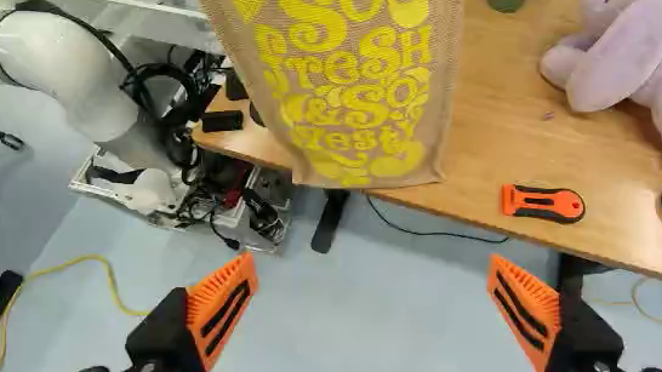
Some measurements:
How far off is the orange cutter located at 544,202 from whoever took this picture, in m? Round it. ~0.40 m.
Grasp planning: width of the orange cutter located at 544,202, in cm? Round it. ~4 cm.
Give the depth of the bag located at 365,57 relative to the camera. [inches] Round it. ~10 in.
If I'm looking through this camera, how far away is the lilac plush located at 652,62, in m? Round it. ~0.36 m.
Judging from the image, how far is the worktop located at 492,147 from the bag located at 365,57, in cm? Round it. ~28 cm.
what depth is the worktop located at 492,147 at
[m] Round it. ~0.45 m.
